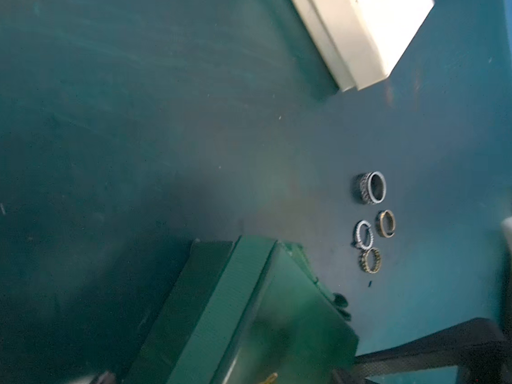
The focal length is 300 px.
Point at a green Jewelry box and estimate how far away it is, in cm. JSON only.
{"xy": [250, 337], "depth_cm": 10.1}
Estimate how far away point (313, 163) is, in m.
0.193
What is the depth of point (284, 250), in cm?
11.0
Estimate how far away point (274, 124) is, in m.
0.177
